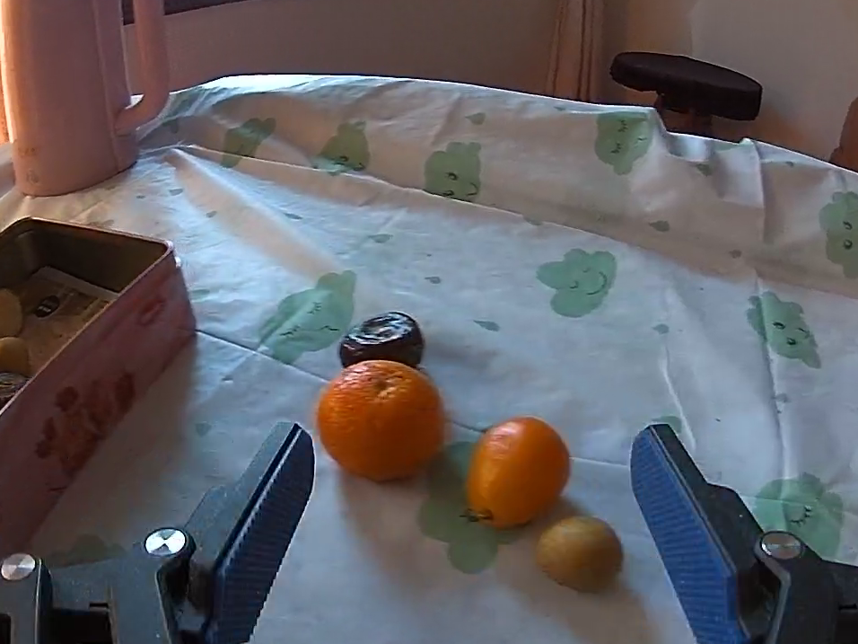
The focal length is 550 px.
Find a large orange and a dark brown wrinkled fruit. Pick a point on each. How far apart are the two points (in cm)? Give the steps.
Large orange: pixel (380, 414), depth ≈ 18.4 cm
Dark brown wrinkled fruit: pixel (385, 338), depth ≈ 23.0 cm
Difference in the image plane ≈ 2.3 cm
Depth difference = 23.0 - 18.4 = 4.6 cm
Total distance = sqrt(difference in the image plane^2 + depth difference^2) = sqrt(2.3^2 + 4.6^2) = 5.1 cm
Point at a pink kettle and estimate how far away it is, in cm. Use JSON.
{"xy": [71, 114], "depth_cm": 37.6}
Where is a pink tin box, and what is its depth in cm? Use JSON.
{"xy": [106, 309], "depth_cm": 19.3}
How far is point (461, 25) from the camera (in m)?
1.782
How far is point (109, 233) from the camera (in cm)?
24.9
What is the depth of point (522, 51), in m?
2.099
